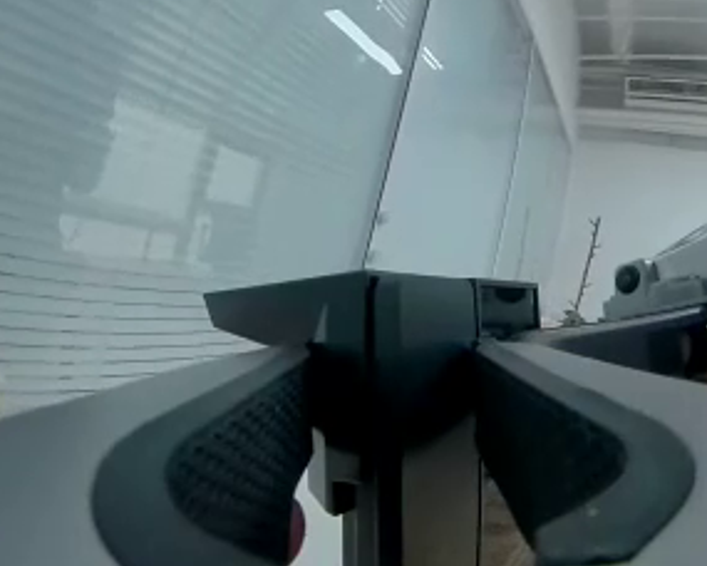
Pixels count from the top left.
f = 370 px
In this image, the depth of point [599, 284] is roughly 10.3 ft.
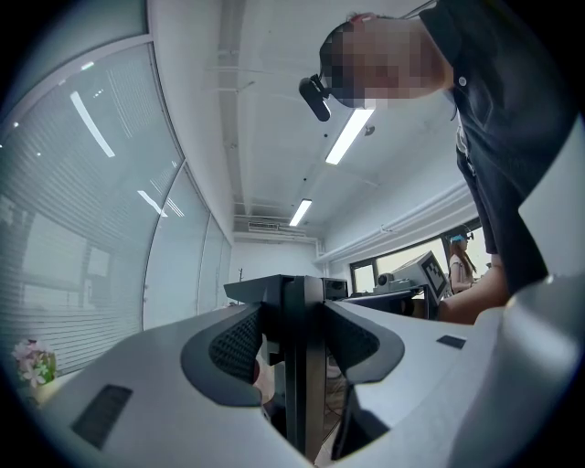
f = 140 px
In this image, the depth of point [399, 191] is roughly 6.6 ft.
